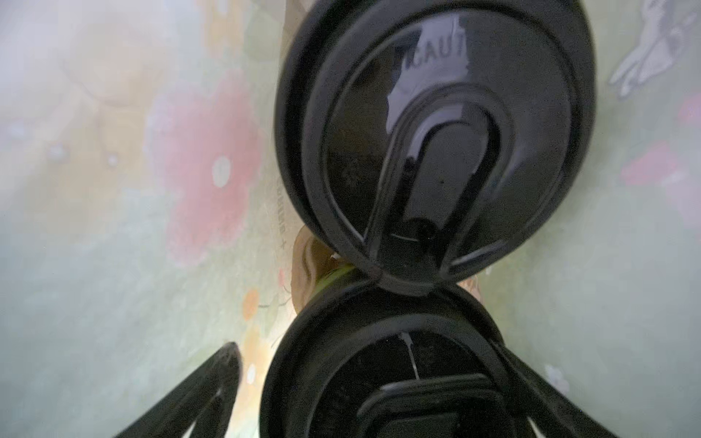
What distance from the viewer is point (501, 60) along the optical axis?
6.4cm

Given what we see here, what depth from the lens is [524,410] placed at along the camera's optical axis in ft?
0.249

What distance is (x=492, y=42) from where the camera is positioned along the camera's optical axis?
61 mm

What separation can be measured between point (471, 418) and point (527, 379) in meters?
0.021

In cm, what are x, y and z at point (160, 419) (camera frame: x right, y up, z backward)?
(-4.7, -4.5, -5.8)

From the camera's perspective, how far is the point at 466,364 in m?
0.081

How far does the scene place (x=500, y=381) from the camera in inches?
3.13

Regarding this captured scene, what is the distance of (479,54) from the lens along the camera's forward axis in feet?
0.205

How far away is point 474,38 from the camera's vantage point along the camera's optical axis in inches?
2.39

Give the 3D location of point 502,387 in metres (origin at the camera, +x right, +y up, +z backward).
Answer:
(0.046, -0.052, -0.080)

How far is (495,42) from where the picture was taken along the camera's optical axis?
2.42 inches

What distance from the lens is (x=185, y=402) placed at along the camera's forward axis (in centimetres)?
6.2

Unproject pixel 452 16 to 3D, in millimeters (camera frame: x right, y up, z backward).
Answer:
(22, 44, -58)
